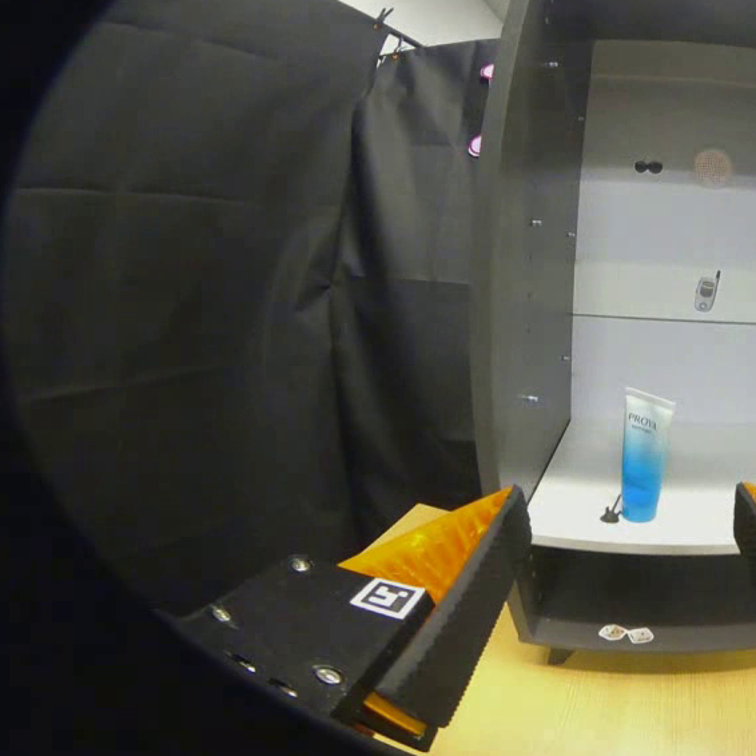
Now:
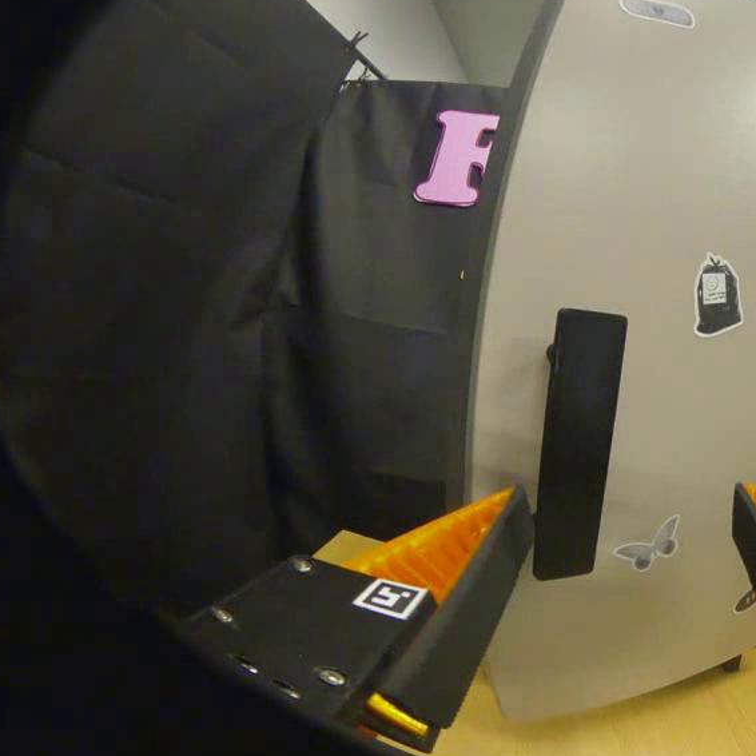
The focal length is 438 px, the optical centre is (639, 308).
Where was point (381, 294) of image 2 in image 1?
[446, 254]
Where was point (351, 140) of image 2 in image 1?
[396, 109]
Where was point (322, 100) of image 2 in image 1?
[361, 76]
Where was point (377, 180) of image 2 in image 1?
[429, 143]
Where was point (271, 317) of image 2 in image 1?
[337, 291]
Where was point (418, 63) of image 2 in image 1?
[455, 25]
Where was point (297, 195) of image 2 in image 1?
[347, 169]
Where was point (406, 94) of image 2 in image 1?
[446, 57]
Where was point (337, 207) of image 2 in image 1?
[390, 174]
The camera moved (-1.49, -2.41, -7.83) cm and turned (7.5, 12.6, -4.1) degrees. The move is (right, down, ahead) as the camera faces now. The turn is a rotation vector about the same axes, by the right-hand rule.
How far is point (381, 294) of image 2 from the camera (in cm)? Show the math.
In image 1: (446, 254)
Lens distortion: too large to triangulate
Depth by eye ≈ 81.6 cm
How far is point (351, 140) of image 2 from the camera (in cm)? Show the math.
In image 1: (396, 109)
Lens distortion: too large to triangulate
Depth by eye ≈ 87.5 cm
